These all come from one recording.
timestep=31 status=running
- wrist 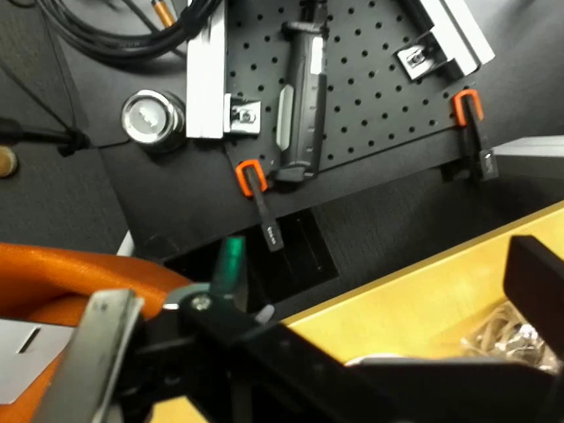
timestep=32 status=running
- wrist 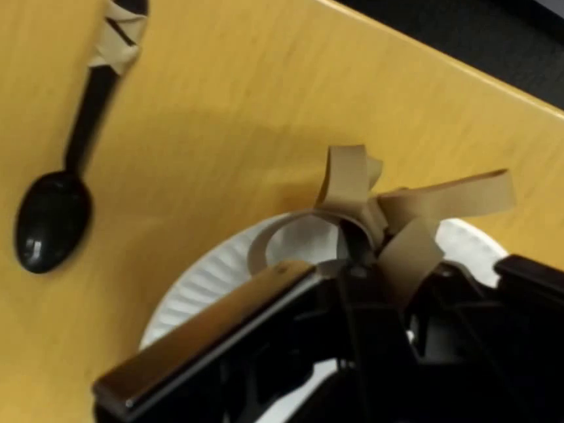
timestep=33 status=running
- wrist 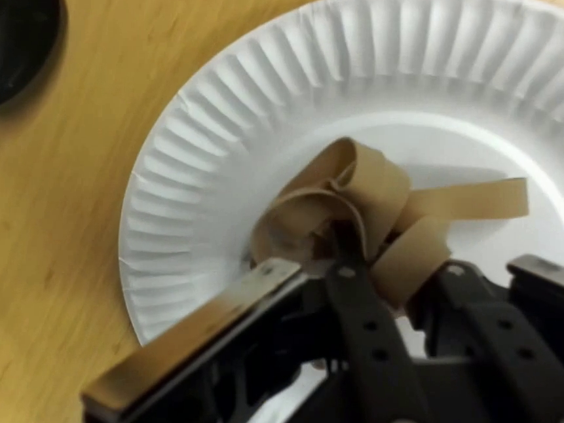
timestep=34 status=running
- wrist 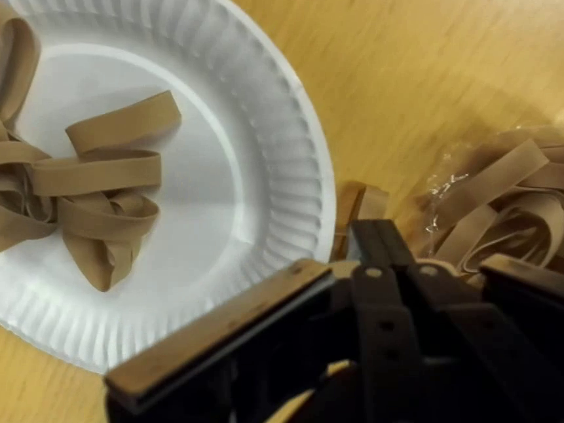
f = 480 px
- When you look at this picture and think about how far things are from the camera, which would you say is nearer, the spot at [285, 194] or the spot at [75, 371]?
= spot at [285, 194]
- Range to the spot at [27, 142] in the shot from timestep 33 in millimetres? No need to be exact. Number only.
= 207
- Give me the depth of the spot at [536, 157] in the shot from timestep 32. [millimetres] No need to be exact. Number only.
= 242
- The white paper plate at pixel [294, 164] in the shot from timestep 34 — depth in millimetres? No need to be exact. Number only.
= 222
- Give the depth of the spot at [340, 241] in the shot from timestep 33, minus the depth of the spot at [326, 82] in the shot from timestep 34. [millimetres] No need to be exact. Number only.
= -79
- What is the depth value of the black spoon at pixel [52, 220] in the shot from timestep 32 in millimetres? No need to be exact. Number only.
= 253
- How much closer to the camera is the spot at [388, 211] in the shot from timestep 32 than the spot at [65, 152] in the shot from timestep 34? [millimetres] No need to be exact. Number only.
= 66
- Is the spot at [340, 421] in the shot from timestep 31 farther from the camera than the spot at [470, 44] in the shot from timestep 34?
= no
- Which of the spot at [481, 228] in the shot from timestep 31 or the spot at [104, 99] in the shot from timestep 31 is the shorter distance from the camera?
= spot at [104, 99] in the shot from timestep 31
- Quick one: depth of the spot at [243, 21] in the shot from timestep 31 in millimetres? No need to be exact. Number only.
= 569
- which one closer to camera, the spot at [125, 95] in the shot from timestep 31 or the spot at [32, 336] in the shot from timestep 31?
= spot at [125, 95] in the shot from timestep 31
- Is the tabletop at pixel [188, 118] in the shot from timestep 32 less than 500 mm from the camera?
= yes
